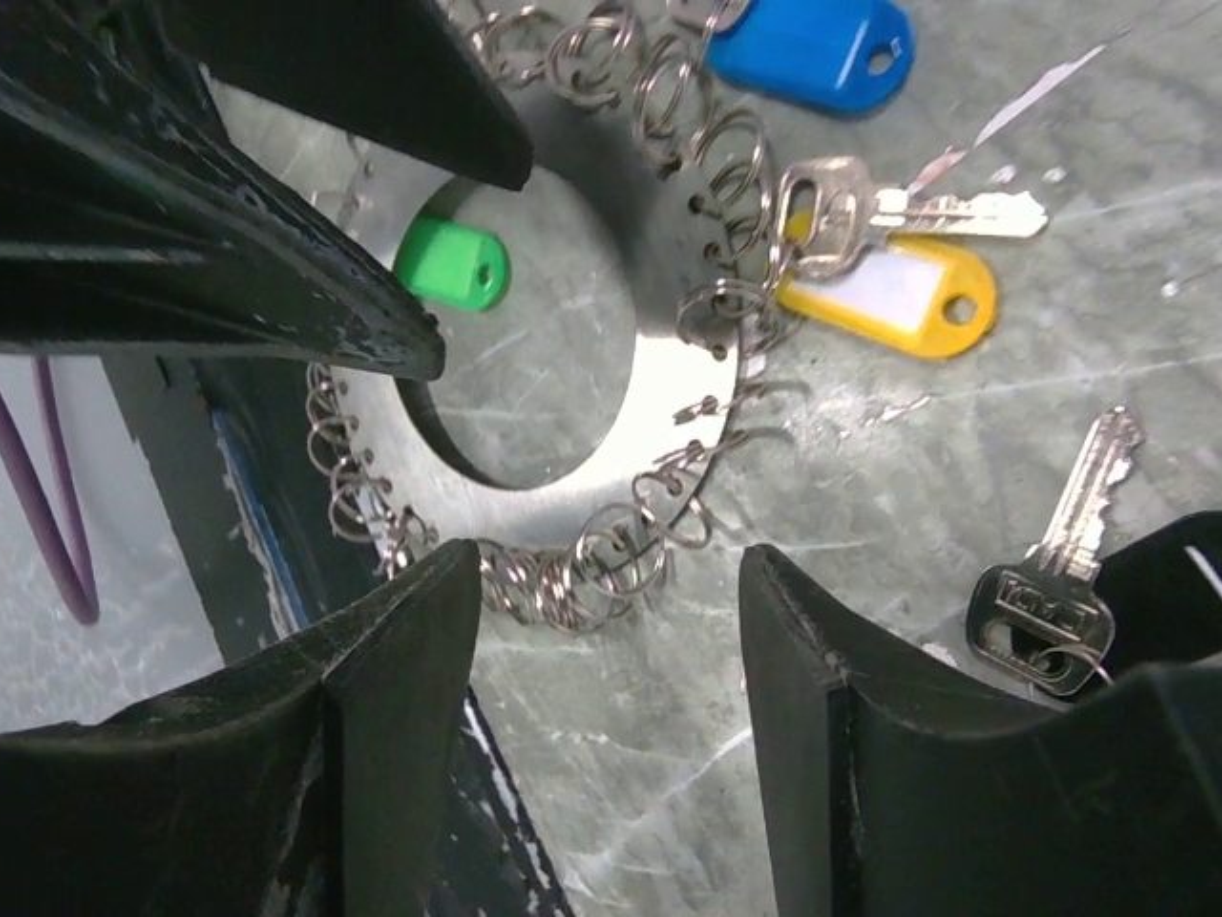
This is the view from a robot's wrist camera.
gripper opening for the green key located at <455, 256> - 0.022 meters
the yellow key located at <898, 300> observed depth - 0.165 meters
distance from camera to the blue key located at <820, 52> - 0.170 meters
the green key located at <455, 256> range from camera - 0.234 meters
